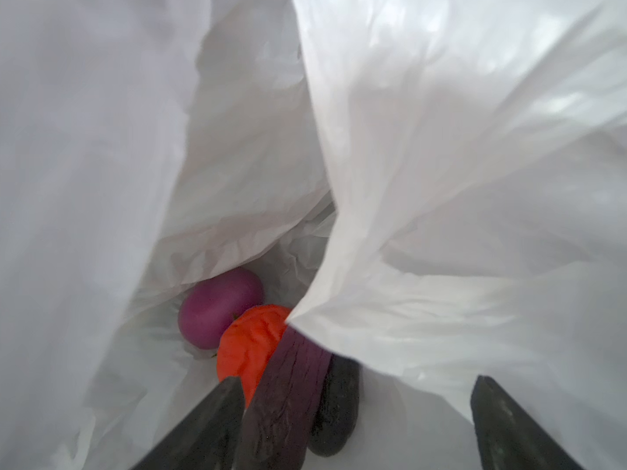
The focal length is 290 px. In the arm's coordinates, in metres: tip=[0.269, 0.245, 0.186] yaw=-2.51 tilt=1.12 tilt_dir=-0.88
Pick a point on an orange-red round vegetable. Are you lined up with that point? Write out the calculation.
Orange-red round vegetable: at (249, 349)
Going straight down, the gripper lands at: (380, 436)
Error right in the picture ≈ -0.095 m
Error up in the picture ≈ 0.050 m
Picture right, in the arm's axes = (cos(yaw), sin(yaw)) = (cos(-2.51), sin(-2.51)) = (-0.807, -0.590)
Picture up, in the arm's axes = (-sin(yaw), cos(yaw)) = (0.590, -0.807)
Move = error right × picture right + error up × picture up = -0.095 × (-0.807, -0.590) + 0.050 × (0.590, -0.807) = (0.106, 0.016) m
New position = tip + move = (0.269, 0.245) + (0.106, 0.016) = (0.375, 0.261) m
Length of the move = √(0.106² + 0.016²) = 0.107 m
Lined up (within 0.02 m)? 0.107 ≥ 0.02, so no
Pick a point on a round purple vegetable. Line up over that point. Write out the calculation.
Round purple vegetable: at (218, 308)
Going straight down, the gripper lands at: (380, 436)
Error right in the picture ≈ -0.136 m
Error up in the picture ≈ 0.088 m
Picture right, in the arm's axes = (cos(yaw), sin(yaw)) = (cos(-2.51), sin(-2.51)) = (-0.807, -0.590)
Picture up, in the arm's axes = (-sin(yaw), cos(yaw)) = (0.590, -0.807)
Move = error right × picture right + error up × picture up = -0.136 × (-0.807, -0.590) + 0.088 × (0.590, -0.807) = (0.162, 0.009) m
New position = tip + move = (0.269, 0.245) + (0.162, 0.009) = (0.431, 0.254) m
Length of the move = √(0.162² + 0.009²) = 0.162 m
Lined up to begin with (within 0.02 m)? 0.162 ≥ 0.02, so no
